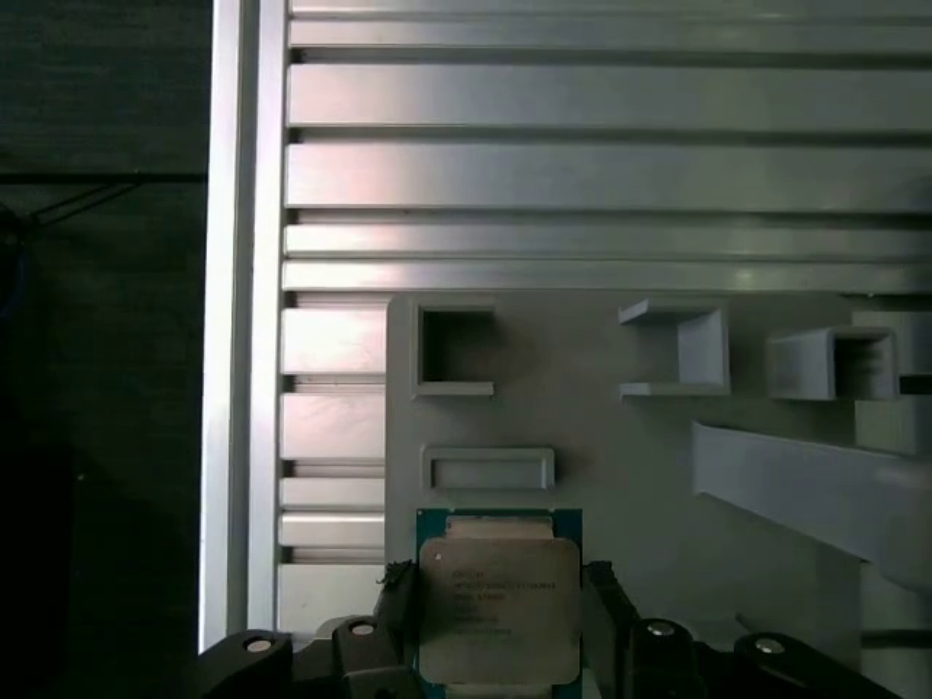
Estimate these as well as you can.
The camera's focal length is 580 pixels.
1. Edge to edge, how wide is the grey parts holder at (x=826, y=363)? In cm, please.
approximately 2.8 cm
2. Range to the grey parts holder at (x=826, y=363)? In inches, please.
approximately 8.9 in
